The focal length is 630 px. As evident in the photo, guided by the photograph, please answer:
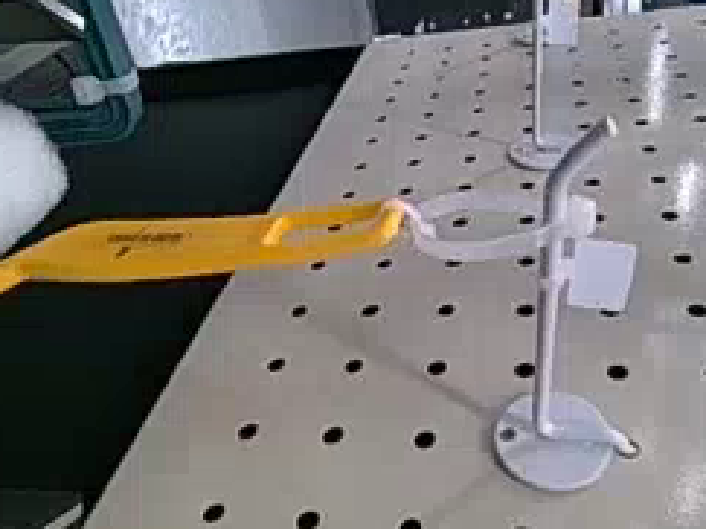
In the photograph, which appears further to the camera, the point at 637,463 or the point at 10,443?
the point at 10,443

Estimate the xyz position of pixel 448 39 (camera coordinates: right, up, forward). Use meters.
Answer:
(0.074, 0.172, 0.476)

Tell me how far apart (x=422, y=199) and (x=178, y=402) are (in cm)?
14.4

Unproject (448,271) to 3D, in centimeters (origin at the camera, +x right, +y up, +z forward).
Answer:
(3.8, -0.3, 24.9)

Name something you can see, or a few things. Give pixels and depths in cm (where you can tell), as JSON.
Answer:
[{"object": "yellow handle", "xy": [164, 245], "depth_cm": 15.0}, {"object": "hook", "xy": [544, 236]}]

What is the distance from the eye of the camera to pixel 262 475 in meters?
0.189

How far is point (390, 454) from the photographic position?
185 mm

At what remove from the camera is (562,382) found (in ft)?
0.636

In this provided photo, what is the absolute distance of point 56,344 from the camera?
28.8cm

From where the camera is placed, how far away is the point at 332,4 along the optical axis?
3893mm

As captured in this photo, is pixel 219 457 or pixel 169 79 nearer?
pixel 219 457

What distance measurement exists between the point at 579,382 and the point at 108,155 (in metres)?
0.387

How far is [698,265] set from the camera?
224 millimetres

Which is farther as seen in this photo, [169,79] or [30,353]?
[169,79]

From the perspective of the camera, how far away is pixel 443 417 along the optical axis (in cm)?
19.3

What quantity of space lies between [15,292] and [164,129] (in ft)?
0.672

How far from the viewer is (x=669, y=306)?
0.689 ft
